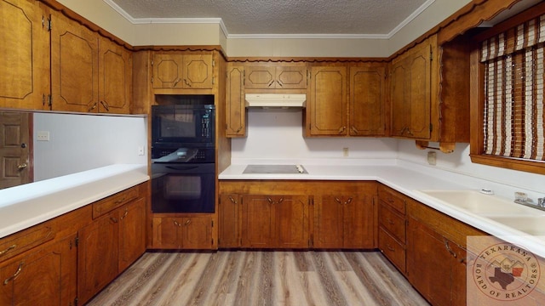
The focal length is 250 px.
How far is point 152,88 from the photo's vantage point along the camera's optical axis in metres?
2.58

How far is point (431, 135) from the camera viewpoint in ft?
7.03

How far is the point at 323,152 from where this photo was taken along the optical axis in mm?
3305

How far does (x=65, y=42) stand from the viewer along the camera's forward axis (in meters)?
1.77

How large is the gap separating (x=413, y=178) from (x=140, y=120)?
3074 mm

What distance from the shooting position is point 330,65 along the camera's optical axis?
2.95m

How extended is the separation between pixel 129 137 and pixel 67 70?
128cm

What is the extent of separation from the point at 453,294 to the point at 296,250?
147 centimetres

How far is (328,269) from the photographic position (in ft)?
7.82

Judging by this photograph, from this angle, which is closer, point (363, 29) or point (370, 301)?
point (370, 301)

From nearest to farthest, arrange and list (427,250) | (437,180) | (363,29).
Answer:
(427,250) < (437,180) < (363,29)

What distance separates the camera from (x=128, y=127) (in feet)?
9.73

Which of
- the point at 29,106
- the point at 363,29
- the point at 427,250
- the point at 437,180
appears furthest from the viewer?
the point at 363,29

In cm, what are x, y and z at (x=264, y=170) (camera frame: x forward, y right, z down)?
(291, -9, 20)

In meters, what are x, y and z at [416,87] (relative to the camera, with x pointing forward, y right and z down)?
(2.33, 1.34, -0.61)

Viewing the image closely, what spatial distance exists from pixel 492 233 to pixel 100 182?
109 inches

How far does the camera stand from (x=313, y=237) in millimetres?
2676

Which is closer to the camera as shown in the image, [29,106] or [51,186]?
[29,106]

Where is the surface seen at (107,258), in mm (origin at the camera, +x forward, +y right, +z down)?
(2012, -1322, 850)

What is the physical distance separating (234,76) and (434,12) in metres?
2.04

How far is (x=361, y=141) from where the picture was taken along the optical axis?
10.9 feet

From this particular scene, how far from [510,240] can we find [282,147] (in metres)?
2.40

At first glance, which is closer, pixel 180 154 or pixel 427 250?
pixel 427 250
